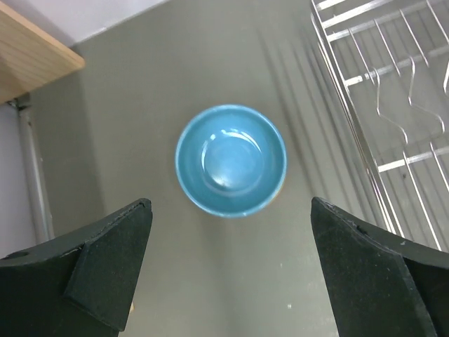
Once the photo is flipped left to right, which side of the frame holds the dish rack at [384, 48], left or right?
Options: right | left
left
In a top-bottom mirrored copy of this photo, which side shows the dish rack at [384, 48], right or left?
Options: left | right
right
